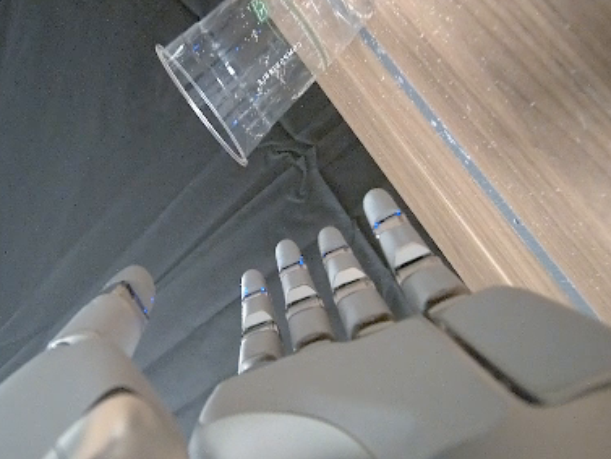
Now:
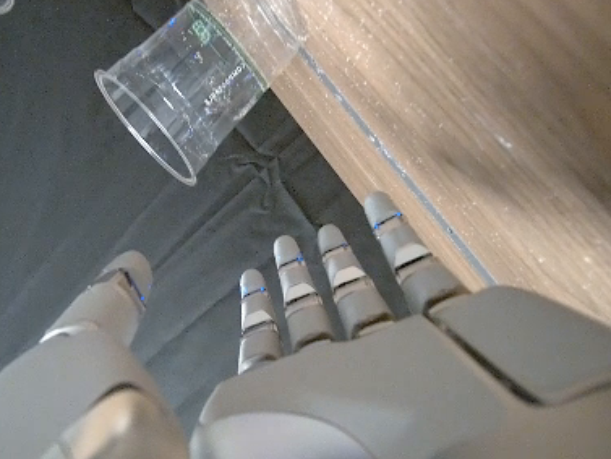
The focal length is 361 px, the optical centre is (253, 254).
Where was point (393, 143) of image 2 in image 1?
[461, 127]
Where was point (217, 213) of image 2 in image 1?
[252, 200]
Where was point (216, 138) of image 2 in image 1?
[269, 118]
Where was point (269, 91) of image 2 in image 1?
[310, 78]
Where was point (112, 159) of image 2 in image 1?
[148, 143]
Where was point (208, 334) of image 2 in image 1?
[238, 322]
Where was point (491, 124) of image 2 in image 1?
[607, 98]
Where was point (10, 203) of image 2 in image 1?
[47, 184]
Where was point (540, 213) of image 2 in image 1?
out of view
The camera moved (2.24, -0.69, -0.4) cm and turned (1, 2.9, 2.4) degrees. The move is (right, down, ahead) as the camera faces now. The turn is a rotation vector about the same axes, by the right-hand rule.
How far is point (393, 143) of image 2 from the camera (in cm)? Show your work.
Same point in image 1: (461, 127)
Lens distortion: small, but non-square pixels can throw off triangulation
Estimated depth ~ 23.0 cm
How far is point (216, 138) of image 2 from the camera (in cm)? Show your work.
Same point in image 1: (269, 118)
Lens distortion: small, but non-square pixels can throw off triangulation
Estimated depth ~ 24.8 cm
